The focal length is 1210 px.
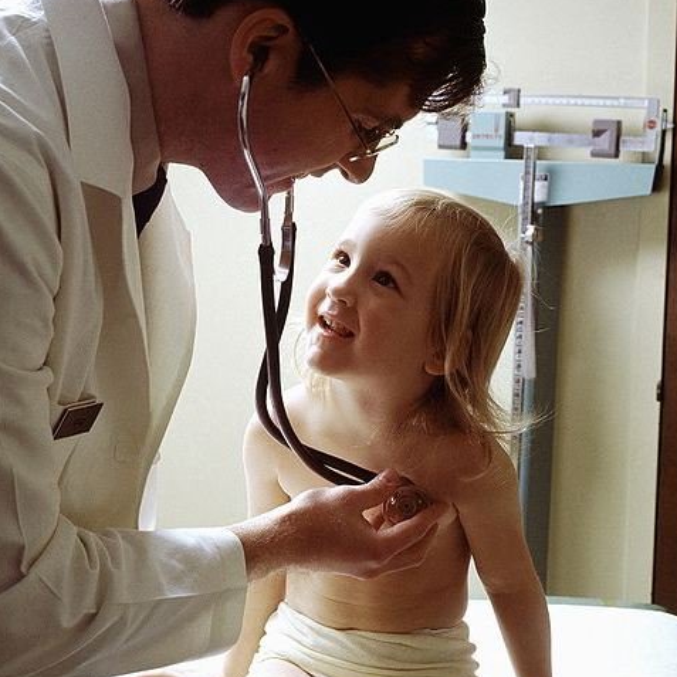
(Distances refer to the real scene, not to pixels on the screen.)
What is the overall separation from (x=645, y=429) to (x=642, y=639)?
2.77 feet

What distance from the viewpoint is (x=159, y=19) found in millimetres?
1129

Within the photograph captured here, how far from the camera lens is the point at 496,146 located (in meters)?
2.45

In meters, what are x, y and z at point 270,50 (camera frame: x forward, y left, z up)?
(1.10, 0.06, 0.26)

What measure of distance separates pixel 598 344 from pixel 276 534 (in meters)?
1.54

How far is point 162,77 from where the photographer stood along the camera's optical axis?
1133 mm

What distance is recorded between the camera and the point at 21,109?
984 mm

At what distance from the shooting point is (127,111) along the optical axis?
3.66ft

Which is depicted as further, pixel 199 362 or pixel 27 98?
pixel 199 362

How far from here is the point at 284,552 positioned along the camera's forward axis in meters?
1.12

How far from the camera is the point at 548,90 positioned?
2.49 metres

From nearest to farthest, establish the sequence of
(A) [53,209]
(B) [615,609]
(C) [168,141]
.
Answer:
(A) [53,209] → (C) [168,141] → (B) [615,609]

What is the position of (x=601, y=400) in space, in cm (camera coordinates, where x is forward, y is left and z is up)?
(255, -55, -13)

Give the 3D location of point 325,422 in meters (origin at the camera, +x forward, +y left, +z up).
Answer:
(1.59, 0.02, -0.11)

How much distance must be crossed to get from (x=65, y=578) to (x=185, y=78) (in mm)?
466

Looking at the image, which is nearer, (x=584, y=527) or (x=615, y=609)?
(x=615, y=609)

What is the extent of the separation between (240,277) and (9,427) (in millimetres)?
1825

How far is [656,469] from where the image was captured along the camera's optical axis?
2511 millimetres

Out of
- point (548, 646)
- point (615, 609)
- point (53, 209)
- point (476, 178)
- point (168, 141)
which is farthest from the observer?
point (476, 178)

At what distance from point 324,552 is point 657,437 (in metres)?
1.53

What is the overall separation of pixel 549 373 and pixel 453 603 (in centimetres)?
111

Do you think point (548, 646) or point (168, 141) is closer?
point (168, 141)

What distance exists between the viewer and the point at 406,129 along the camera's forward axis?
8.57ft
